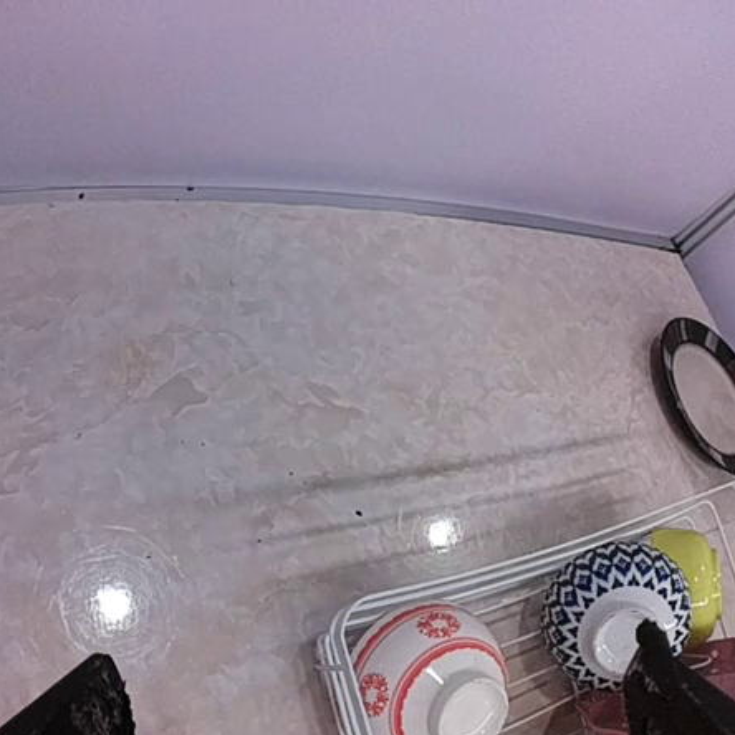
**Question:** Where, right or left, would the black-and-white bowl at (x=619, y=586) be in a top-bottom flipped copy of the picture?
**Answer:** right

**Question:** If you read the photo like a line of English text, does the black-and-white bowl at (x=619, y=586) come after or before the middle?
**Answer:** after

